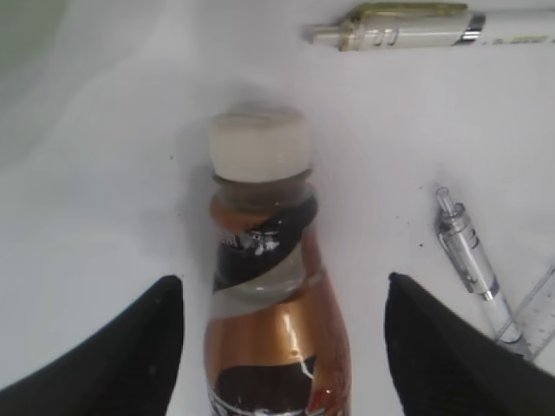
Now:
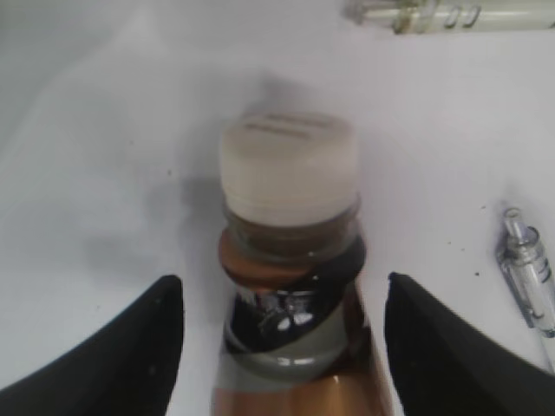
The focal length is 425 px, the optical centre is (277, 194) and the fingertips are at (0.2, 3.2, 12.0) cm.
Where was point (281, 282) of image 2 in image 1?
[254, 224]
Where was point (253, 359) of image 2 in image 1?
[236, 289]
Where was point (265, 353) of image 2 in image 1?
[245, 283]
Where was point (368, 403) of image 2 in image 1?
[325, 324]
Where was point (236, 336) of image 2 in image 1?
[223, 275]
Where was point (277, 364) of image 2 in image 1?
[254, 291]
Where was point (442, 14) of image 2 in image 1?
[370, 35]
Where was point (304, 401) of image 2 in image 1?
[276, 318]
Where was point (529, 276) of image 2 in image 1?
[460, 244]
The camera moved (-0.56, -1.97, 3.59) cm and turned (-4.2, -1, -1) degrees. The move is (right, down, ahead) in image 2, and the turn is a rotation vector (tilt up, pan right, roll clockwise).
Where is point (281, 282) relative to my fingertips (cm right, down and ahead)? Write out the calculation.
In image 1: (254, 224)
Lens distortion: small
Without the rotation = (254, 224) rotated by (4.2, 1, 1) degrees = (261, 192)
Disparity in y = 192 - 282 = -90 px
Pixels from centre = 192 - 194 = -2 px
Depth = (focal length * move down - pixels from centre * move ahead) / disparity = (425 * (-1.97) - (-2) * 3.59) / (-90) = (-837.25 - (-7.18)) / (-90) = -830.07 / (-90) = 9.2 cm
Right of the camera = (x - centre x) * depth / focal length = (281 - 277) * 9.2 / 425 = 0.1 cm
Down from the camera = (y - centre y) * depth / focal length = (282 - 194) * 9.2 / 425 = 1.9 cm
Offset = (right, down, depth) - fingertips = (0.1, 1.9, 9.2) - (0.2, 3.2, 12.0) = (-0.1, -1.3, -2.8) cm
Between the fingers? no
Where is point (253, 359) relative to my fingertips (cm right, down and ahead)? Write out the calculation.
In image 1: (236, 289)
Lens distortion: small
Without the rotation = (236, 289) rotated by (4.2, 1, 1) degrees = (243, 256)
Disparity in y = 256 - 359 = -103 px
Pixels from centre = 256 - 194 = 62 px
Depth = (focal length * move down - pixels from centre * move ahead) / disparity = (425 * (-1.97) - 62 * 3.59) / (-103) = (-837.25 - 222.58) / (-103) = -1059.83 / (-103) = 10.3 cm
Right of the camera = (x - centre x) * depth / focal length = (253 - 277) * 10.3 / 425 = -0.6 cm
Down from the camera = (y - centre y) * depth / focal length = (359 - 194) * 10.3 / 425 = 4.0 cm
Offset = (right, down, depth) - fingertips = (-0.6, 4.0, 10.3) - (0.2, 3.2, 12.0) = (-0.8, 0.8, -1.7) cm
Between the fingers? yes
